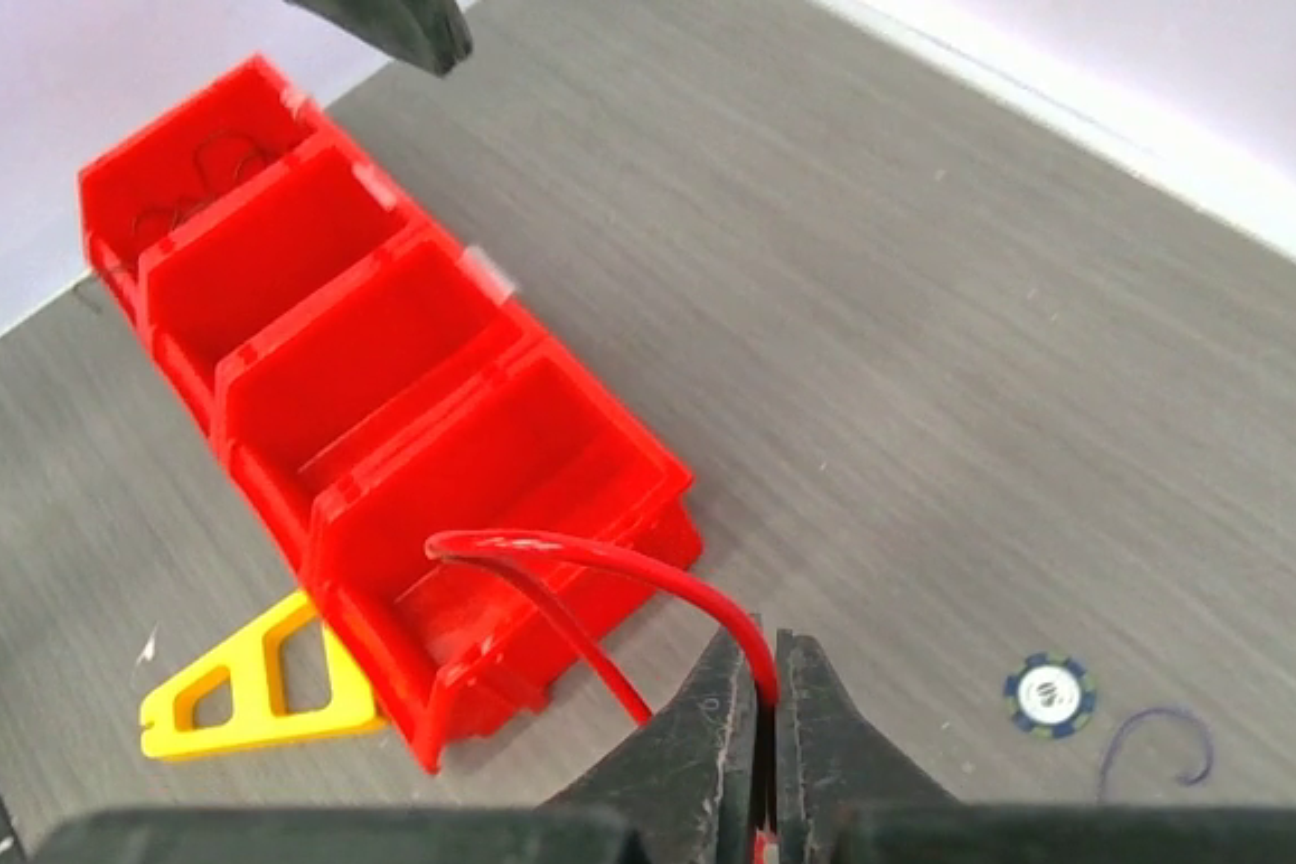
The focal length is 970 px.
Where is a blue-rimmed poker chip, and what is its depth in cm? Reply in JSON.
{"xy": [1048, 688], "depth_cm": 44.5}
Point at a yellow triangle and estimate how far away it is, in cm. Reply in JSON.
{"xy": [245, 661], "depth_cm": 50.6}
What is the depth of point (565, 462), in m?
0.542
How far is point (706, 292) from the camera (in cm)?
58.9
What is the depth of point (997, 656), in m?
0.457
